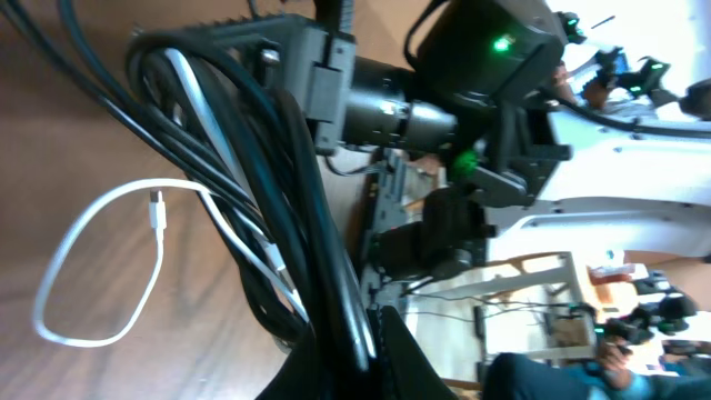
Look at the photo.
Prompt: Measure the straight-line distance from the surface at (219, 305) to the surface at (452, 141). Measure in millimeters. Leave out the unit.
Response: 231

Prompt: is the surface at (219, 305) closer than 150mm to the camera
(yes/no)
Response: No.

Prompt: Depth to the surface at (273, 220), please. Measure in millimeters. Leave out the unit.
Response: 77

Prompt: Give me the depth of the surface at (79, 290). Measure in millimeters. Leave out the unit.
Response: 236

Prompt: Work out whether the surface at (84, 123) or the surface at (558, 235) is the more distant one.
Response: surface at (558, 235)

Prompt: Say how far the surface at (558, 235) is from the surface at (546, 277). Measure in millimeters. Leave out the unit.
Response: 1373

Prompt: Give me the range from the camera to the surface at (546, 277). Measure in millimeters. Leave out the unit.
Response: 1521

